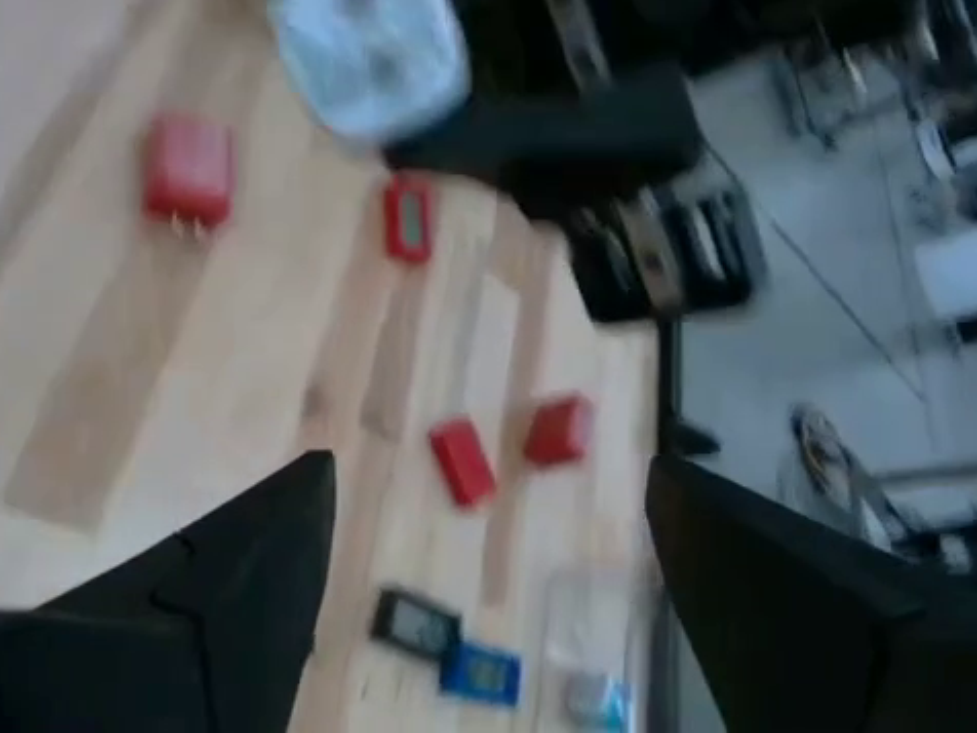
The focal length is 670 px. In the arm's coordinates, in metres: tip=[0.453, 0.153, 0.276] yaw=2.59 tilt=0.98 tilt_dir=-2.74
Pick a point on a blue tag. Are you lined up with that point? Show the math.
Blue tag: pixel (479, 670)
Going straight down, the gripper lands at: (52, 577)
Offset right in the image ≈ 0.270 m
Offset up in the image ≈ -0.046 m
Image right, in the arm's axes = (cos(yaw), sin(yaw)) = (cos(2.59), sin(2.59)) = (-0.852, 0.524)
Image up, in the arm's axes = (-sin(yaw), cos(yaw)) = (-0.524, -0.852)
Move = offset right × image right + offset up × image up = 0.270 × (-0.852, 0.524) + (-0.046) × (-0.524, -0.852) = (-0.206, 0.181) m
New position = tip + move = (0.453, 0.153) + (-0.206, 0.181) = (0.247, 0.334) m
Distance to move = √((-0.206)² + 0.181²) = 0.274 m
Lined up (within 0.02 m)? 0.274 ≥ 0.02, so no
